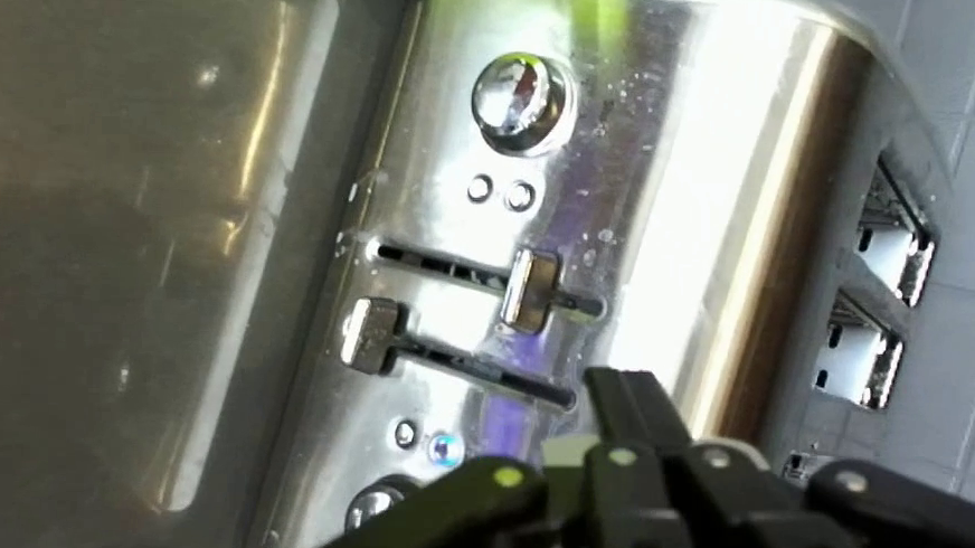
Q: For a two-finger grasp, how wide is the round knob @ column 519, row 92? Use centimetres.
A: That'd be about 3.4 cm.
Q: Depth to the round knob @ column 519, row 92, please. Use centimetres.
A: The depth is 29.8 cm.
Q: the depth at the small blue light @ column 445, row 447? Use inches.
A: Maybe 12.0 in.
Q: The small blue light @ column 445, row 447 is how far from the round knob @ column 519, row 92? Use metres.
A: The distance is about 0.133 m.
